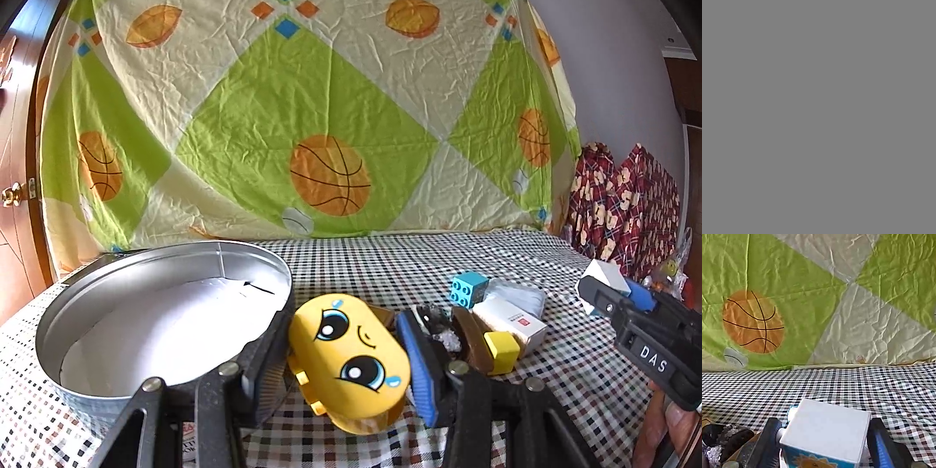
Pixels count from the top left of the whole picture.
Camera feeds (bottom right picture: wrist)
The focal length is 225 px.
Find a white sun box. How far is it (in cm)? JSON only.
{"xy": [826, 442], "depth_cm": 9.7}
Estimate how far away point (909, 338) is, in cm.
52.8
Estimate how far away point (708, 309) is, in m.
0.498
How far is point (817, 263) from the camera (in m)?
0.481
